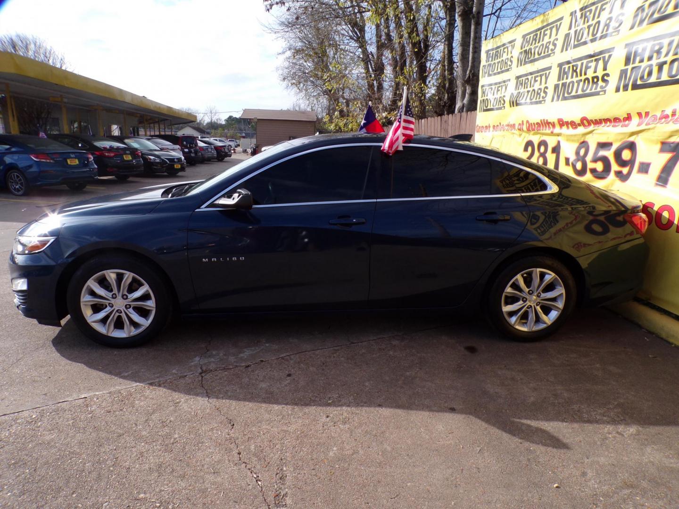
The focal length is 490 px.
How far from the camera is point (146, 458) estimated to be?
8.43 ft

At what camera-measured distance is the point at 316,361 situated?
11.9 feet

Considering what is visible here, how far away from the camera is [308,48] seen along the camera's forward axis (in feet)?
68.0

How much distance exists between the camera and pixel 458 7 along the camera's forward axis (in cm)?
959

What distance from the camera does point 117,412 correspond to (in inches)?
117

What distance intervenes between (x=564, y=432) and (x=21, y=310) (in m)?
3.88

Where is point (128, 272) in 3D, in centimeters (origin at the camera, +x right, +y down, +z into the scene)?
(-155, 13, 362)

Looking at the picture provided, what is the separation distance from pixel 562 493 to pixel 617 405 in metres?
1.05

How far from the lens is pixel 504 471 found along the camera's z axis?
8.32ft

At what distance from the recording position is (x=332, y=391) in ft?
10.6

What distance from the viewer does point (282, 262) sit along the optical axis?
3.67m

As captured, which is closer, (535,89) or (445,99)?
(535,89)

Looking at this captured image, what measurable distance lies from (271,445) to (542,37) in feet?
19.0

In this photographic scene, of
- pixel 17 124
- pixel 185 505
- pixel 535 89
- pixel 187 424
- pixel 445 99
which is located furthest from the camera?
pixel 17 124

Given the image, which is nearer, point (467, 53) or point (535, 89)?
point (535, 89)

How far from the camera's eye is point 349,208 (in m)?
3.73

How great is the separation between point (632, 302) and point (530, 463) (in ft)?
8.83

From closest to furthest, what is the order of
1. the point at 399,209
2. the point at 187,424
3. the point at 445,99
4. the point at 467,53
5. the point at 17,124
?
the point at 187,424, the point at 399,209, the point at 467,53, the point at 445,99, the point at 17,124

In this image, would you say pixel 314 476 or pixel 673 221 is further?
pixel 673 221

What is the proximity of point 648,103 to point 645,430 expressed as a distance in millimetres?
2946

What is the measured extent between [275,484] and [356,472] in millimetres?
414

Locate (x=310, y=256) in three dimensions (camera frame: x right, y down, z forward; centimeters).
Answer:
(-21, 2, 368)

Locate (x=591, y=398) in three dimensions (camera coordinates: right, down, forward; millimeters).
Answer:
(1646, 938, 3219)
